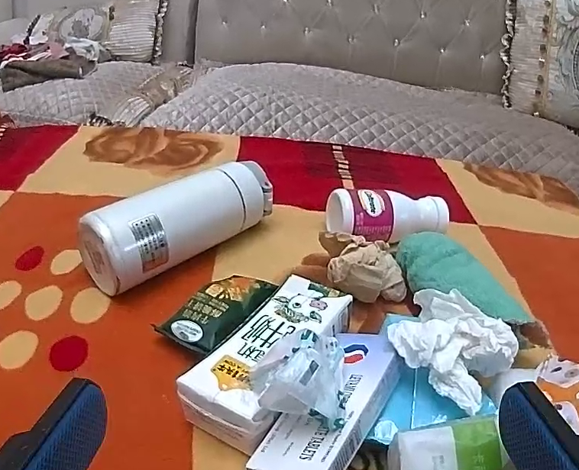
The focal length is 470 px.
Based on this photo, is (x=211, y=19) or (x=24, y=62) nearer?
(x=24, y=62)

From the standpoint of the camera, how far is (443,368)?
0.749 ft

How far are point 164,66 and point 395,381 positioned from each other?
5.253 feet

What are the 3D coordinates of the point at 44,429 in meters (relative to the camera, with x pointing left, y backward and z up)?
(0.052, -0.084, -0.040)

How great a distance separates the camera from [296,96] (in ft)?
3.92

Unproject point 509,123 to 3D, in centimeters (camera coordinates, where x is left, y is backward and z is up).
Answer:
(-61.2, -119.5, 32.0)

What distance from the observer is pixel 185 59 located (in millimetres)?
1696

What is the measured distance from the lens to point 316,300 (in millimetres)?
294

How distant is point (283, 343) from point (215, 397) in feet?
0.15

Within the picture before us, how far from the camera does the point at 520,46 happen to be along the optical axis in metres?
1.33

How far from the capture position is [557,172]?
1.06 meters

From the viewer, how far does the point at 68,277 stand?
350mm

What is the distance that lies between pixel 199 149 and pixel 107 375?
14.98 inches

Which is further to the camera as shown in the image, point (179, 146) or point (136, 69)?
point (136, 69)

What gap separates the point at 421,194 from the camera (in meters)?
0.52

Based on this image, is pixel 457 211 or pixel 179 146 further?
pixel 179 146

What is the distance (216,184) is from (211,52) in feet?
4.72
